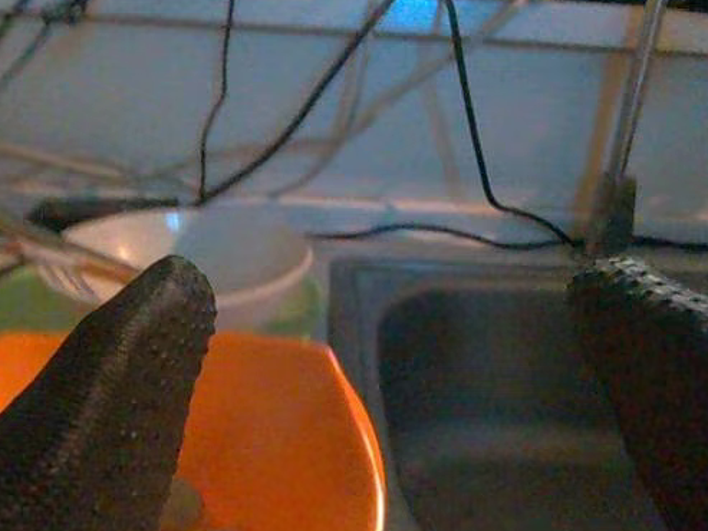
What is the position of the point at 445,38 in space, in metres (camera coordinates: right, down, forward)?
(0.080, -0.199, 0.504)

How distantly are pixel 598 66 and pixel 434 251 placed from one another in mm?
223

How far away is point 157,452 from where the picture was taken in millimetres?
78

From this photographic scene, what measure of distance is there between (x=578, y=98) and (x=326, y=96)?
0.756 ft

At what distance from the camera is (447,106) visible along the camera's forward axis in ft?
1.741

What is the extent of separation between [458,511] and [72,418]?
1.586 ft

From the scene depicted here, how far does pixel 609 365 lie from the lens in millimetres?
92

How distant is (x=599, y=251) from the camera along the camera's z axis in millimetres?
537

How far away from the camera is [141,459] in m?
0.073

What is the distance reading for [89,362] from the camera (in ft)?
0.227

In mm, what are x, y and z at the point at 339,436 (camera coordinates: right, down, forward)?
(-5, 63, 219)

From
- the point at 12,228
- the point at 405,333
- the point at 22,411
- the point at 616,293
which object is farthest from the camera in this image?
the point at 405,333

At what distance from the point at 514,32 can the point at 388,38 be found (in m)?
0.110

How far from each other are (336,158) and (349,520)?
411mm

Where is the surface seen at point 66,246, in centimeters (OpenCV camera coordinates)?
(-17.3, -1.2, 35.0)

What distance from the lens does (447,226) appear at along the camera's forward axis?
58.0cm

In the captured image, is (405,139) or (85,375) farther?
(405,139)

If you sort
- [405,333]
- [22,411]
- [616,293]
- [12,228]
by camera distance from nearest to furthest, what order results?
[22,411]
[616,293]
[12,228]
[405,333]

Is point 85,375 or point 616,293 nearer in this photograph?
point 85,375

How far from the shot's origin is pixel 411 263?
531mm

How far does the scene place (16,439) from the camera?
0.060 meters

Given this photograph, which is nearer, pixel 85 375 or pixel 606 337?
pixel 85 375
